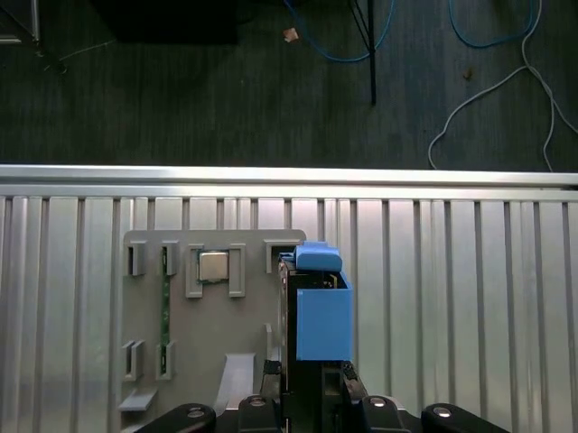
Q1. Does the grey parts fixture at [216, 315] sit beyond the 0.9 metres mark from the camera? (yes/no)
A1. no

Q2. Camera-to-spot at [315, 152] range? Use m.
A2. 1.27

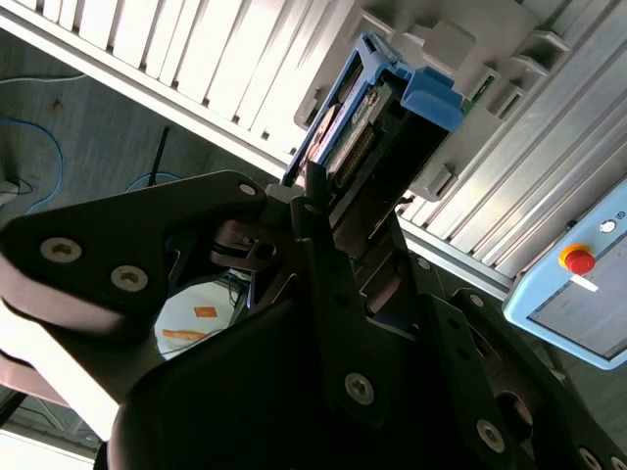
Q3. Does the spot at [176, 279] sit beyond the 0.22 metres mark from the camera? (yes/no)
A3. no

Q4. Camera-to-disk at [358, 118] range? Use m.
A4. 0.15

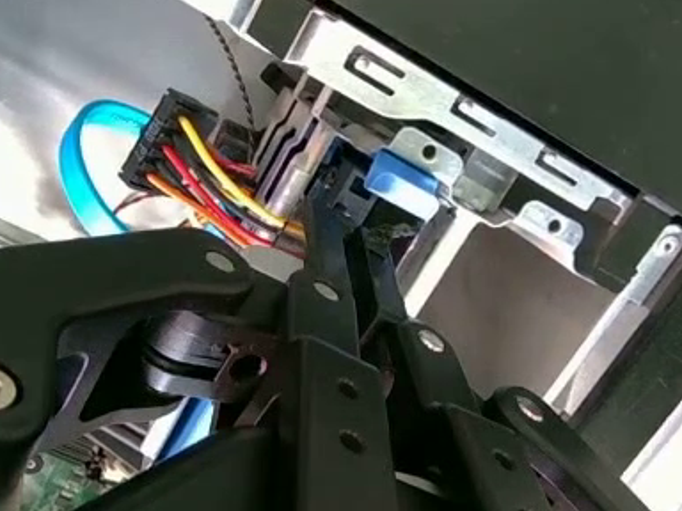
Q5. Does the power plug at [180, 142] sit beyond the 0.09 metres mark from the camera? (yes/no)
A5. yes

Q6. Camera-to-spot at [31, 80] range? Use m.
A6. 0.29

